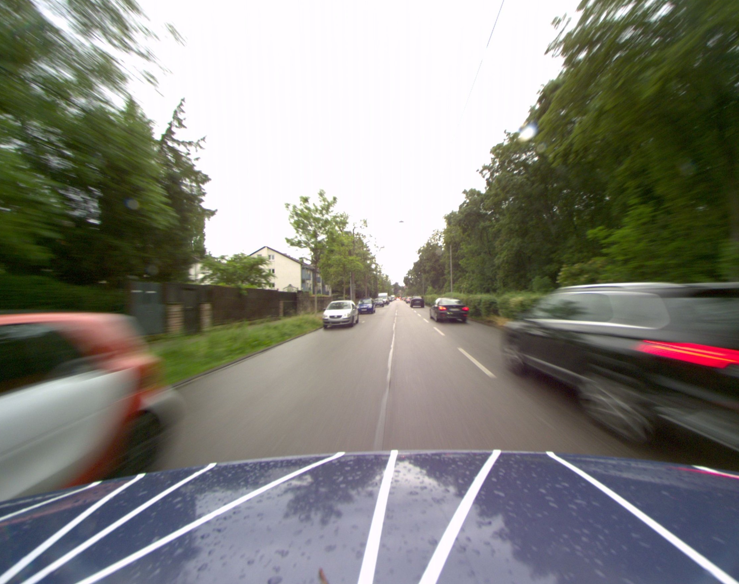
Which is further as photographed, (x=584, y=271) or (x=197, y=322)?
(x=584, y=271)

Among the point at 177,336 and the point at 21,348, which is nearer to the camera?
the point at 21,348

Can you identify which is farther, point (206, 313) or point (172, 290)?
point (206, 313)

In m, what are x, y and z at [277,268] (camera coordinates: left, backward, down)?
(17.94, -62.30, -4.55)

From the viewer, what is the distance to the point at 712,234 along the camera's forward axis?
1085cm

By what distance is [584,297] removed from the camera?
16084 millimetres

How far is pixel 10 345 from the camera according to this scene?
7.18 ft

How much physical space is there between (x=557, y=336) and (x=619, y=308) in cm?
92

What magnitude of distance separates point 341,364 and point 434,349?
306 cm

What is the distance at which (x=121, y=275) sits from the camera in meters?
11.4

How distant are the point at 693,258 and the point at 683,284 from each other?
1153 mm

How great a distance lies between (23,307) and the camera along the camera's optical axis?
25.4ft

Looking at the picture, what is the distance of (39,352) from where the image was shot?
2.31 meters

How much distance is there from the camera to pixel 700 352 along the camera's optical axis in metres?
2.21

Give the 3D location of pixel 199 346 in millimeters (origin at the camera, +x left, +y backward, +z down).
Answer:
(4537, -8591, 1489)

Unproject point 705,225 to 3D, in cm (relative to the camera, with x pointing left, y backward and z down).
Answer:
(-1323, -1089, -263)

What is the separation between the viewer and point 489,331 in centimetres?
1359

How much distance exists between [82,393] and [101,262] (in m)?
10.7

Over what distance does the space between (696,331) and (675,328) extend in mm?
204

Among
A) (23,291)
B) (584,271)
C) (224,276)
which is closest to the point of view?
(23,291)

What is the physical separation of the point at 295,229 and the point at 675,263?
20339 millimetres

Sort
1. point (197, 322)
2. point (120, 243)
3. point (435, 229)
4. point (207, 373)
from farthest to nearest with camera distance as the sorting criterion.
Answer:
1. point (435, 229)
2. point (197, 322)
3. point (120, 243)
4. point (207, 373)

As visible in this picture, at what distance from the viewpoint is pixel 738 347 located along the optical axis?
1.86m
